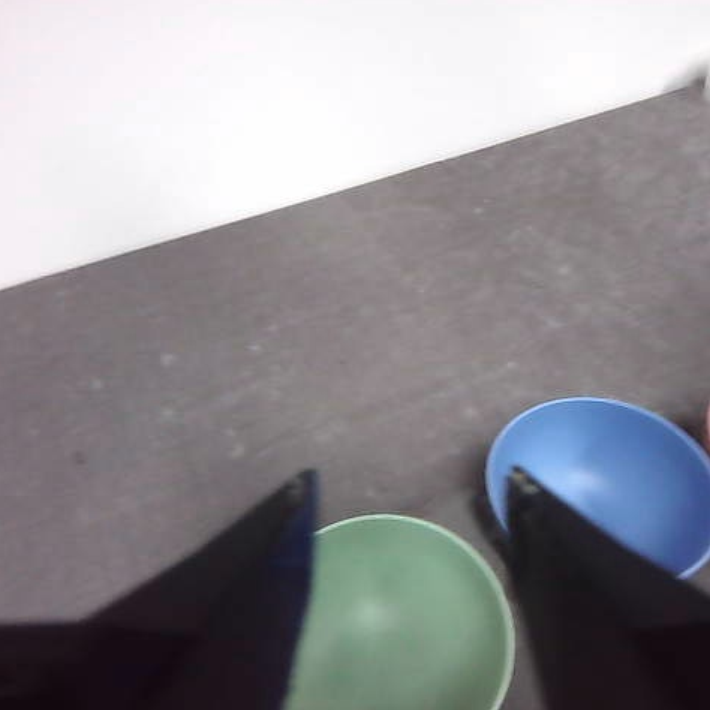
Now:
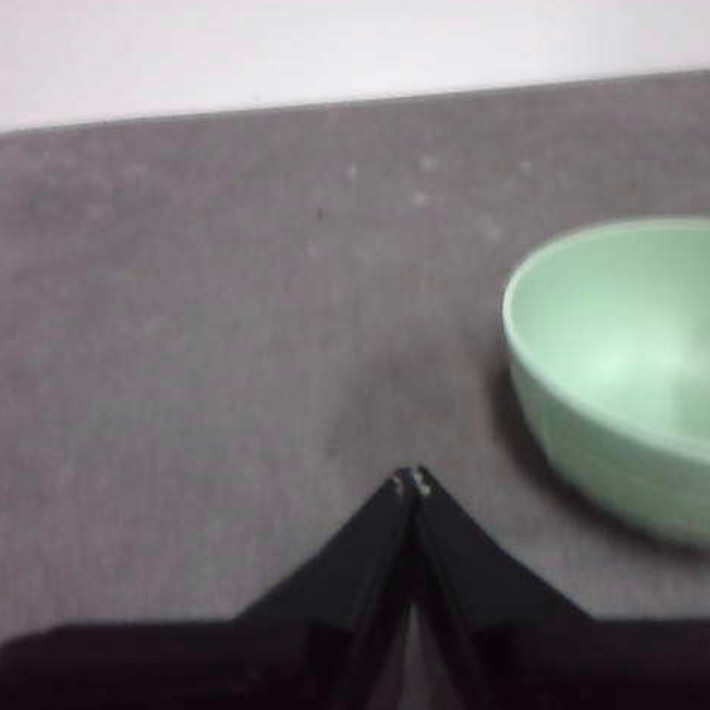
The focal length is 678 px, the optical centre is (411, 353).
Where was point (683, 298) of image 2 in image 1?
[366, 558]
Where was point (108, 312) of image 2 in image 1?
out of view
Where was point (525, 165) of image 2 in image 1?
[253, 340]
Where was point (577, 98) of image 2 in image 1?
[291, 228]
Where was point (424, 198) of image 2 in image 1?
[170, 406]
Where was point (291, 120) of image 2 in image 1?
[20, 301]
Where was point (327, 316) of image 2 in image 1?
[105, 591]
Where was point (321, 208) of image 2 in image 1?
[75, 441]
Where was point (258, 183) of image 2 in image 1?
[6, 413]
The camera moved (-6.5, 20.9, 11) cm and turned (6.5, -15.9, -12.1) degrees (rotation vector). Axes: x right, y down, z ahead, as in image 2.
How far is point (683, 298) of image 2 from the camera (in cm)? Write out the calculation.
In image 1: (366, 558)
Lens distortion: small
Corrected for the turn = (366, 558) rotated by (-6.5, 15.9, 12.1) degrees = (504, 654)
Parallax in y = 654 - 298 = 356 px
Pixels from centre = 654 - 353 = 301 px
Depth = (focal length · move down - pixels from centre · move ahead) / parallax = (678 · 20.9 - 301 · 11) / 356 = (14170.2 - 3311) / 356 = 10859.2 / 356 = 30.5 cm
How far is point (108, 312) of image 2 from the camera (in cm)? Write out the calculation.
In image 1: out of view, so can't triangulate
Estimated depth ≈ 40.7 cm
